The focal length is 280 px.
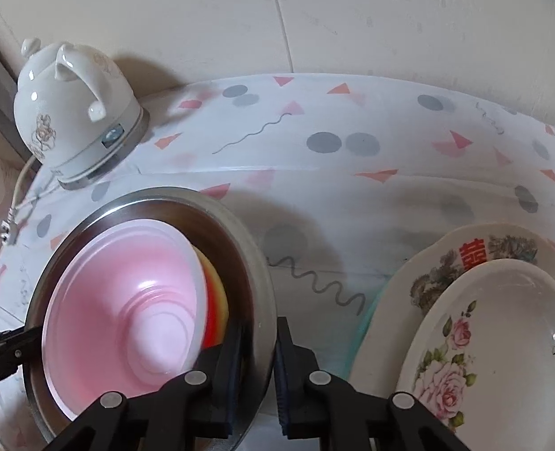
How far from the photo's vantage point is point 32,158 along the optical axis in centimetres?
27.6

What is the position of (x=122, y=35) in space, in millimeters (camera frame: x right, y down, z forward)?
(-200, -267, 263)

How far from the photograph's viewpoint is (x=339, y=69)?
308mm

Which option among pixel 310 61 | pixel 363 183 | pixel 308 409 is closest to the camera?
pixel 308 409

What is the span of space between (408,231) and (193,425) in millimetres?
174

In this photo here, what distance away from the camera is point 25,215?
0.275 metres

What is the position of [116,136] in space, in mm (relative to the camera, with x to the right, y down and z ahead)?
(-179, -105, 261)

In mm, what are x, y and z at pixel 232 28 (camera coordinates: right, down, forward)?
(-48, -244, 272)

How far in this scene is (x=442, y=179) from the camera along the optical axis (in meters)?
0.197

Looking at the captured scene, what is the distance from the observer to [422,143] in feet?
0.726

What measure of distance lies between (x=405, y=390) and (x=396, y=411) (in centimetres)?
5.1

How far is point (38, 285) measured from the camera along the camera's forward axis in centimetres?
13.7

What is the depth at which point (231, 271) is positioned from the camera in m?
0.125

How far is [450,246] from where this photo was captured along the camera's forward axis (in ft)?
0.428

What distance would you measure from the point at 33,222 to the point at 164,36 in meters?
0.303

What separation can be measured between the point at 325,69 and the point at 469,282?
0.994ft

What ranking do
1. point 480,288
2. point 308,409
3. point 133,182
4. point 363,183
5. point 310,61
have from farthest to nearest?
point 310,61, point 133,182, point 363,183, point 480,288, point 308,409

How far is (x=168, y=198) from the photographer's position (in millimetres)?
151

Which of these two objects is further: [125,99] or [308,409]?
[125,99]

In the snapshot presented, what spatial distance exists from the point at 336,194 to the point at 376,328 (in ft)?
0.368

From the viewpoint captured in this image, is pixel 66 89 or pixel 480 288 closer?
pixel 480 288

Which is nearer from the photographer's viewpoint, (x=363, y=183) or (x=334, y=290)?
(x=334, y=290)

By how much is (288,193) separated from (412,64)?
0.257 m
